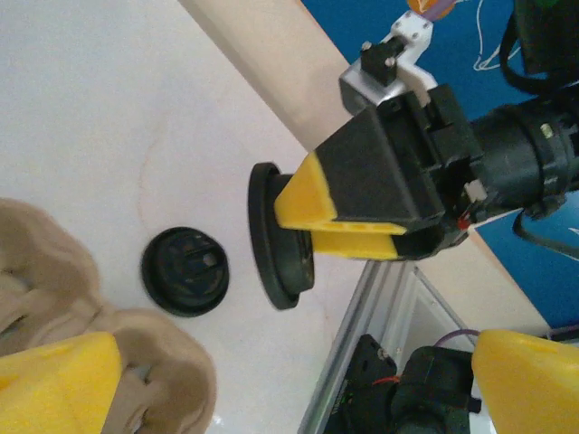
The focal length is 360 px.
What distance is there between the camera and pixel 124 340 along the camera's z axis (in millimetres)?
253

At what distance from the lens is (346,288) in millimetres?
489

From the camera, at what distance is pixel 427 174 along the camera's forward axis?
0.511 feet

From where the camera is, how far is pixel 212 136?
1.463 ft

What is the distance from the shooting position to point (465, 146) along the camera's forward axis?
0.522 ft

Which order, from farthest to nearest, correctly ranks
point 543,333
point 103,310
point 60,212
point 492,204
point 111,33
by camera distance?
1. point 543,333
2. point 111,33
3. point 60,212
4. point 103,310
5. point 492,204

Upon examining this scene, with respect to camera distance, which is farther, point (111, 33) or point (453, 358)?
point (111, 33)

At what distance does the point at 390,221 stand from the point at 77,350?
0.392 ft

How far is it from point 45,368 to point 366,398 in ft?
1.185

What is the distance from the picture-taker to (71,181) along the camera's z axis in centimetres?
31.0

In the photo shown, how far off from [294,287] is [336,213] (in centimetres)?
5.3

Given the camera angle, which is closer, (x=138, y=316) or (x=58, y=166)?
(x=138, y=316)

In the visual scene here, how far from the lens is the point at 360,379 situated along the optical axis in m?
0.422

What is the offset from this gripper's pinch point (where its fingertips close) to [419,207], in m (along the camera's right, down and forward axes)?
(0.054, -0.039, 0.059)

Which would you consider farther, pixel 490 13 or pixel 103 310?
pixel 490 13

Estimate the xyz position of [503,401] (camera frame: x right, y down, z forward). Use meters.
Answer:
(0.050, 0.043, 0.082)

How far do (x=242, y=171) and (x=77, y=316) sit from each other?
272mm

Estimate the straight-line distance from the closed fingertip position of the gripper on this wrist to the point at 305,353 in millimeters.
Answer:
326

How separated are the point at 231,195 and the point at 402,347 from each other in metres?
0.329

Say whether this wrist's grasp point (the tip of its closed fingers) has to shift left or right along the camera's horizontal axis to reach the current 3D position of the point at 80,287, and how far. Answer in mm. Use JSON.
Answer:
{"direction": "left", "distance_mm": 142}

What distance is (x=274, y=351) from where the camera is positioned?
37.3cm

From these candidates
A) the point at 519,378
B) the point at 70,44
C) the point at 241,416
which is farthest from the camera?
the point at 70,44

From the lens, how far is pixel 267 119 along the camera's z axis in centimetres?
53.7

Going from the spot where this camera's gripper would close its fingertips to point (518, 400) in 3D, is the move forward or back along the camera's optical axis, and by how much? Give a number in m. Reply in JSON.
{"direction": "back", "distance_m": 0.017}

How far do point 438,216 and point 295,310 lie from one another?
0.288 metres

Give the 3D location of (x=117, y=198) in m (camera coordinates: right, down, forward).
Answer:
(-0.162, -0.017, 0.331)

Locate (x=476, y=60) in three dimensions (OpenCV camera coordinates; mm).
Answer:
(235, -197, 445)
